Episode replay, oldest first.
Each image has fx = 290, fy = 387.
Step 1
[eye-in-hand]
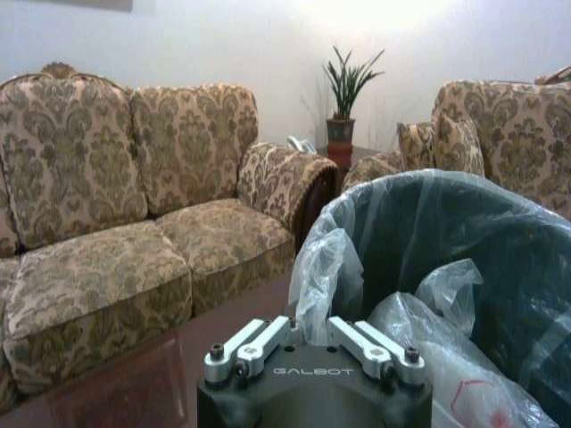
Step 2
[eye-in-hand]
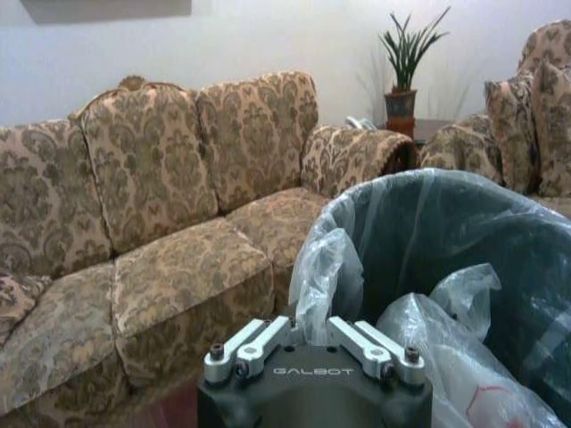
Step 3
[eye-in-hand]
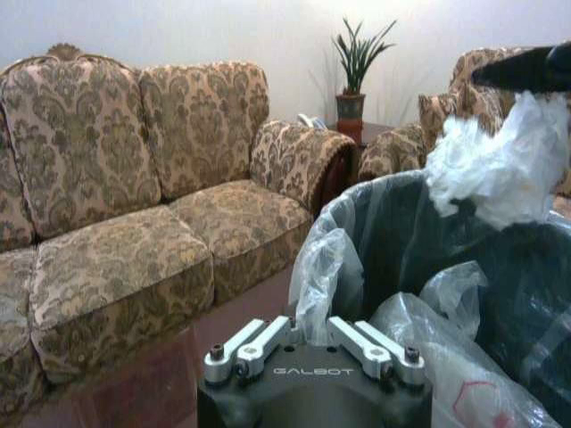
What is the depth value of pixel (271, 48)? About 2.22 m.
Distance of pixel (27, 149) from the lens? About 1.25 m.
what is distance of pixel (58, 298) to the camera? About 0.93 m.
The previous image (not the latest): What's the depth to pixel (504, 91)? About 1.24 m.
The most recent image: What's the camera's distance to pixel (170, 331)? About 1.07 m.
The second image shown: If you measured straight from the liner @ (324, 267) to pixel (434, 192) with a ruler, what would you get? About 0.13 m.
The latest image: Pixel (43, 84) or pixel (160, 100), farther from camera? Pixel (160, 100).
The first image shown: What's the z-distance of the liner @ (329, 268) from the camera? About 0.22 m.
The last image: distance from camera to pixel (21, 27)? About 1.39 m.
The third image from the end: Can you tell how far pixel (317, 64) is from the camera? About 2.60 m.
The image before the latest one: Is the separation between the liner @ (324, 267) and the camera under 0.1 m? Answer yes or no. No.
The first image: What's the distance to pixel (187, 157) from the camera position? About 1.69 m.
